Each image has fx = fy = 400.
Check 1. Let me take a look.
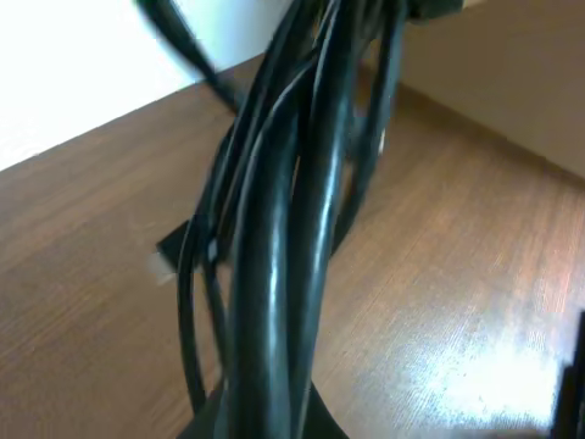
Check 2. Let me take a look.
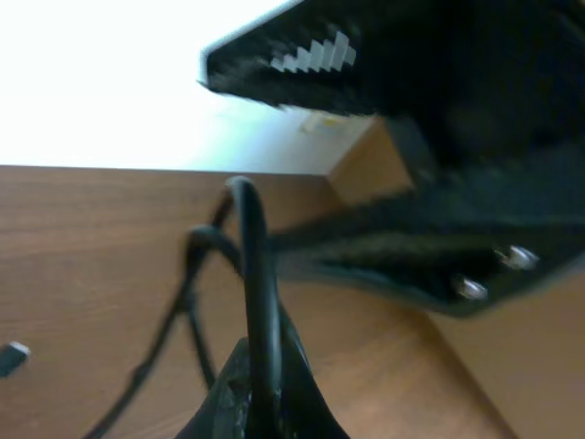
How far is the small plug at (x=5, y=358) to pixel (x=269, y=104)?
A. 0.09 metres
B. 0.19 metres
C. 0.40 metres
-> C
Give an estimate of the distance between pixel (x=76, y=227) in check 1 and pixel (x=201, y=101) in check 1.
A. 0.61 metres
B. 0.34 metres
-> B
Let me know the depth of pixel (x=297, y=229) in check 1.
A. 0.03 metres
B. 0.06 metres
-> B
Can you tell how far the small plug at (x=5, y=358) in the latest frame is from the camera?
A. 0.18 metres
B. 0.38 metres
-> B
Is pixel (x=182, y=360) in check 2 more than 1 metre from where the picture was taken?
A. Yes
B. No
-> B
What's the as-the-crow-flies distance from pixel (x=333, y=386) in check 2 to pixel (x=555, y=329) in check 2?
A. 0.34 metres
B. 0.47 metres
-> B
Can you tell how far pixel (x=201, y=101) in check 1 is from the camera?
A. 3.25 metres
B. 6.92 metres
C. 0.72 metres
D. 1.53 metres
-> C
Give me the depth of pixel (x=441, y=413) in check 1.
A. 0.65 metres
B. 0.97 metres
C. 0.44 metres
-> C
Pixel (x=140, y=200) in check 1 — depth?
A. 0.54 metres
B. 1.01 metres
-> A
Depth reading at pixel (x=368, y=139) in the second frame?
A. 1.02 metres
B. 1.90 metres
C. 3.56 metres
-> A
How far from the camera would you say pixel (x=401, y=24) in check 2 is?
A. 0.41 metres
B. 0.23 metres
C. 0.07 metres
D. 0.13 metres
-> D
